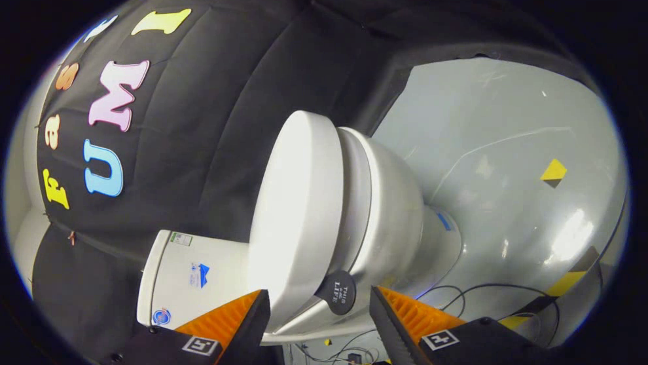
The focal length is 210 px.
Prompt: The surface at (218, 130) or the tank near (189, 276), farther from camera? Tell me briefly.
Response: Probably the surface at (218, 130).

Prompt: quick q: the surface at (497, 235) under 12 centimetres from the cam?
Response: No

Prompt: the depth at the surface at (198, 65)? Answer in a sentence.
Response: I'd estimate 58.3 centimetres.

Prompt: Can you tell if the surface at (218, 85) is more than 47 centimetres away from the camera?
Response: Yes

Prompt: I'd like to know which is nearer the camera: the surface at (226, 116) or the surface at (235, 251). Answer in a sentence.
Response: The closer one is the surface at (235, 251).

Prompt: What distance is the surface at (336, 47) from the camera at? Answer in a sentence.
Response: Its depth is about 76.0 centimetres.

